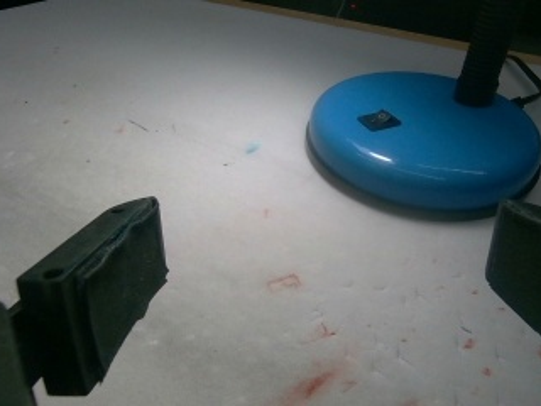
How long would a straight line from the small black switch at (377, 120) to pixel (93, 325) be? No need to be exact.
7 in
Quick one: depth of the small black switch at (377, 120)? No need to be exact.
8 in
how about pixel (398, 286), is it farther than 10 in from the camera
no
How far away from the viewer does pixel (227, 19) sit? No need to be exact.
18 in
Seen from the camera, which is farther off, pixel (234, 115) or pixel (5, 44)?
pixel (5, 44)
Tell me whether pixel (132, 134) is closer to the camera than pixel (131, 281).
no
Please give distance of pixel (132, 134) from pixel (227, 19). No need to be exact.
11 in
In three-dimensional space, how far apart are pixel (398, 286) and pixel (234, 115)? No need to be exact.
7 in
